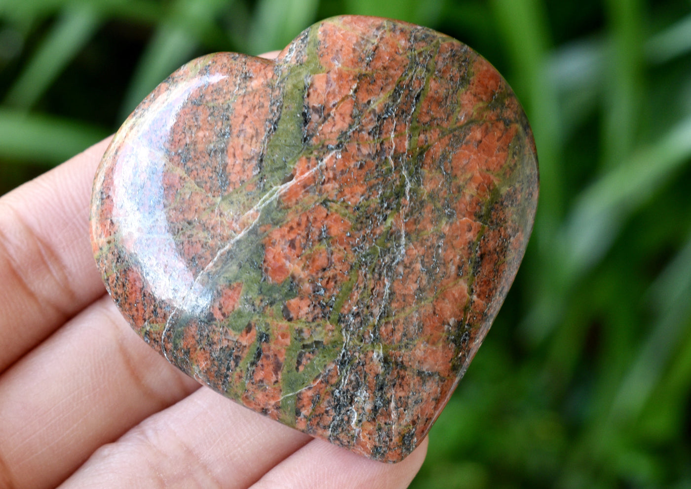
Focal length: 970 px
camera-to-polished unakite heart distance: 11.8 centimetres.
the polished unakite heart width estimate: 5.5 centimetres.
